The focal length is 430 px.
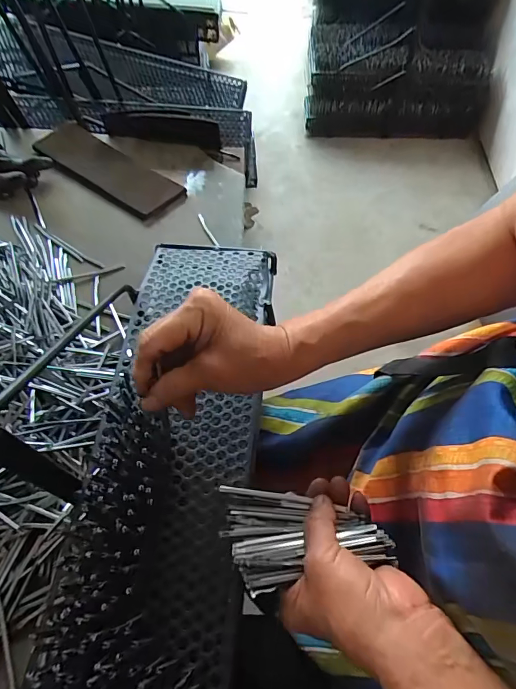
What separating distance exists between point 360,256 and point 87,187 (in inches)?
32.88

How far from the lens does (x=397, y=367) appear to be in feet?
1.366

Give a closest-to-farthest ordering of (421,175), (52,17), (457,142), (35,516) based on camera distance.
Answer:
(35,516) → (52,17) → (421,175) → (457,142)

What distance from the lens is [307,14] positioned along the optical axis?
6.479 feet

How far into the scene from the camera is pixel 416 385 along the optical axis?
1.431 ft

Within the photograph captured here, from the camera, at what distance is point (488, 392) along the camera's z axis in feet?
0.964

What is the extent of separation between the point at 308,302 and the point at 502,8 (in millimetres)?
1376

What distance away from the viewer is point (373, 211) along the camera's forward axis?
53.22 inches

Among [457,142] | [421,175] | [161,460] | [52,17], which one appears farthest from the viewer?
[457,142]

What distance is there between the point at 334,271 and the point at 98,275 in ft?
2.650

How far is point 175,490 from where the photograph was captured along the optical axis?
0.447 meters

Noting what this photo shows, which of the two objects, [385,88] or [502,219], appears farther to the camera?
[385,88]

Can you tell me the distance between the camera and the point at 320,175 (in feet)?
4.770

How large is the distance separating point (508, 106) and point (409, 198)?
42.8cm

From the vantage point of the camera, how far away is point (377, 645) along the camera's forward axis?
24.0 centimetres

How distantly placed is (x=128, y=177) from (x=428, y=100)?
127.0cm

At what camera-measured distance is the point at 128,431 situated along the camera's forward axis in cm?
47.7

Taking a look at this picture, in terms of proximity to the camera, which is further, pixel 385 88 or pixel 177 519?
pixel 385 88

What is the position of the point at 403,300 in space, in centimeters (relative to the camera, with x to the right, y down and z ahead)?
(11.1, -3.3, 32.5)

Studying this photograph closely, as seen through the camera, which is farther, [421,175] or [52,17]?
[421,175]

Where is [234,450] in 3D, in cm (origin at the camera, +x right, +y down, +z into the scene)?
(-2.5, 11.6, 46.5)

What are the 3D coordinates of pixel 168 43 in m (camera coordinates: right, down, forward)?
(-0.279, -0.941, 1.335)

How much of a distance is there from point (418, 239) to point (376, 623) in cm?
124.9
